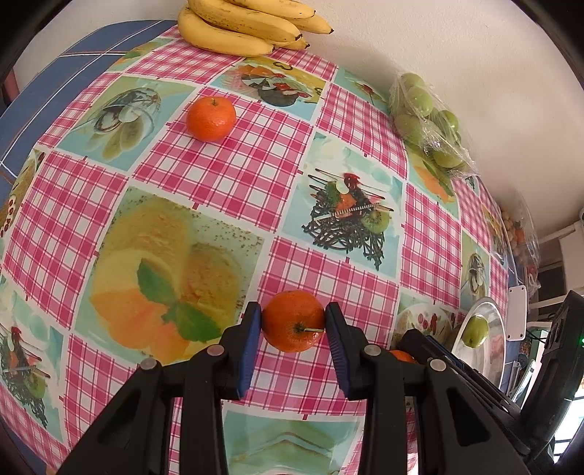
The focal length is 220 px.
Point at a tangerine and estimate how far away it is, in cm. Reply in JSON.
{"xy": [292, 312], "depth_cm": 11.2}
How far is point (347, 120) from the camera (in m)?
0.223
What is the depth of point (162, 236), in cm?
13.3
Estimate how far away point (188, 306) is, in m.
0.130
